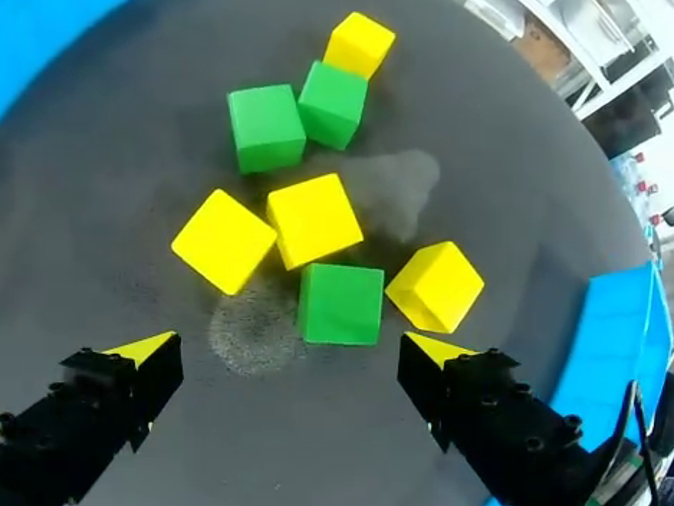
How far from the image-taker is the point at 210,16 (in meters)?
0.147

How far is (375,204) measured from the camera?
6.01 inches

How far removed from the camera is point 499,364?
7.5 centimetres

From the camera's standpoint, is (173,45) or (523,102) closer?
(173,45)

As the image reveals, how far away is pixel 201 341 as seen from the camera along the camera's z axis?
0.123m

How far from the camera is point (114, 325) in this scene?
0.113 meters

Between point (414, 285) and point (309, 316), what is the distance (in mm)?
44

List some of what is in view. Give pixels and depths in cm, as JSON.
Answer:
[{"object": "matte table", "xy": [76, 183], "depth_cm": 11.5}]

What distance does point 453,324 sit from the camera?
0.120m

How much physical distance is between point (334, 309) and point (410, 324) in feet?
0.185

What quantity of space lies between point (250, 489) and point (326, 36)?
0.273 meters

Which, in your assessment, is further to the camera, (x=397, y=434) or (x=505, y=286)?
(x=505, y=286)

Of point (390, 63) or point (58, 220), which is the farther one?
point (390, 63)

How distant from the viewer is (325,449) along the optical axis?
0.423ft

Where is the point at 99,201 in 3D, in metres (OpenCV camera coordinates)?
(-0.119, -0.024, 0.118)

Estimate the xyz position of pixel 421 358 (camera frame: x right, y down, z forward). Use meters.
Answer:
(0.029, 0.035, 0.094)

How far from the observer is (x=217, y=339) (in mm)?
125

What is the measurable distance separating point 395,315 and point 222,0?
0.239m
